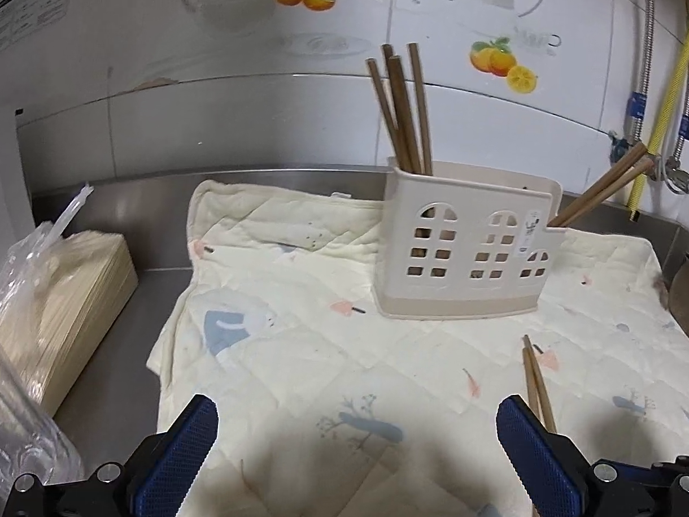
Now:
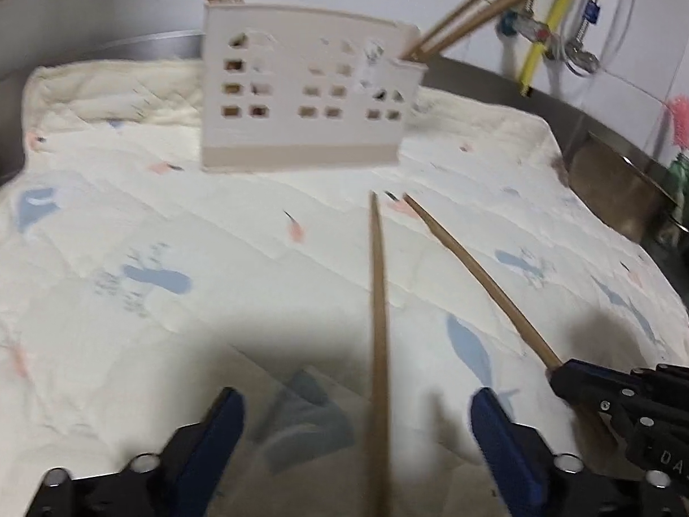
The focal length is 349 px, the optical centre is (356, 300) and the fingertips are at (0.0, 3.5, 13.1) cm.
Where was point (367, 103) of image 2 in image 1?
[523, 265]
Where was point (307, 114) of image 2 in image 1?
[476, 276]
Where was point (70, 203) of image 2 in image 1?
[261, 333]
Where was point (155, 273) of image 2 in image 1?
[369, 422]
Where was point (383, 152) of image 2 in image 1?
[528, 301]
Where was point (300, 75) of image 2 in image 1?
[474, 244]
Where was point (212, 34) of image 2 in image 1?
[403, 201]
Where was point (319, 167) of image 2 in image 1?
[478, 317]
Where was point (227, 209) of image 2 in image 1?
[416, 363]
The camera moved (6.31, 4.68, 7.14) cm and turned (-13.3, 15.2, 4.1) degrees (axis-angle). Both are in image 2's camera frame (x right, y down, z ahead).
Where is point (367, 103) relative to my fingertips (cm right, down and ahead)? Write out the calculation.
Same point in image 1: (523, 265)
Lens distortion: too large to triangulate
Depth ≈ 26.4 cm
Right of the camera ≈ 0.9 cm
Down from the camera ≈ -16.8 cm
From the fingertips = (right, down, depth) − fingertips = (0.9, -16.8, 26.4) − (0.0, 3.5, 13.1) = (0.9, -20.3, 13.3) cm
Is that point where the fingertips would close? no
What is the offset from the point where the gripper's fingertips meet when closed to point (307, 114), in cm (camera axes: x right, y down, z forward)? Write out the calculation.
Same point in image 1: (476, 276)
Lens distortion: too large to triangulate
Depth ≈ 25.1 cm
Right of the camera ≈ -4.0 cm
Down from the camera ≈ -15.0 cm
From the fingertips = (right, down, depth) − fingertips = (-4.0, -15.0, 25.1) − (0.0, 3.5, 13.1) = (-4.0, -18.5, 12.0) cm
Is that point where the fingertips would close? no
